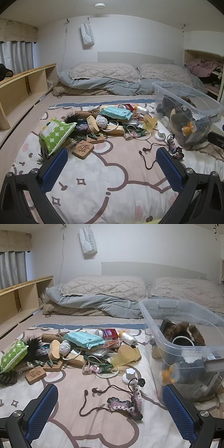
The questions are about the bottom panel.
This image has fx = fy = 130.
(1) Depth-wise, which is further back, the bin located at (197, 333) or the point at (206, 266)?
Solution: Looks like the point at (206, 266).
(2) Depth-wise, which is further back, the point at (100, 430) or the point at (183, 274)?
Solution: Looks like the point at (183, 274).
(3) Depth-wise, which is further back, the point at (12, 322) or the point at (119, 338)?
Solution: Looks like the point at (12, 322).
(4) Depth-wise, which is further back, the point at (129, 270) or the point at (91, 356)?
Solution: Looks like the point at (129, 270).
(5) How far are the point at (119, 338) and the point at (100, 430) from each other? Give it in meters.
Solution: Best guess: 0.432 meters.
(6) The bin located at (197, 333) is how far from the point at (91, 356)? Give it in meters.
Solution: I get 0.374 meters.
(7) Could you work out the distance between the point at (183, 274) and the point at (12, 322)? Give it in meters.
Solution: My estimate is 1.681 meters.
